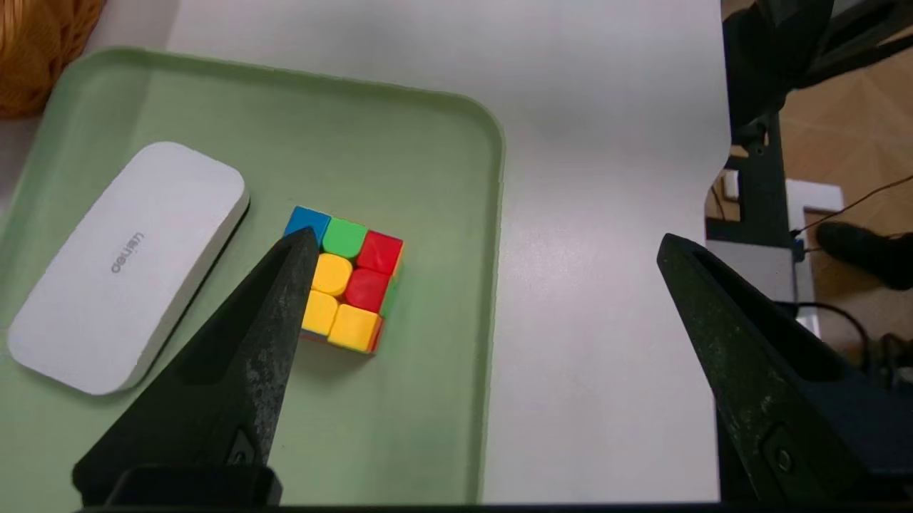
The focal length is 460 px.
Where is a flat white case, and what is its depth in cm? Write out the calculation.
Location: (129, 264)
Opposite edges: (58, 381), (199, 151)
Apparent size = √((199 - 58)² + (381 - 151)²) = 270 px
Actual size ≈ 13.1 cm
Depth = focal length · actual size / apparent size = 460 · 13.1 / 270 = 22.3 cm
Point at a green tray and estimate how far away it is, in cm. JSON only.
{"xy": [400, 129], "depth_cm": 29.6}
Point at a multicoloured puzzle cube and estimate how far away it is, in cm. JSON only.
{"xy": [350, 281], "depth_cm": 21.2}
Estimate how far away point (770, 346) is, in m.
0.082
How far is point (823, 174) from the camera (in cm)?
124.7
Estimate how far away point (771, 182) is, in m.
0.443
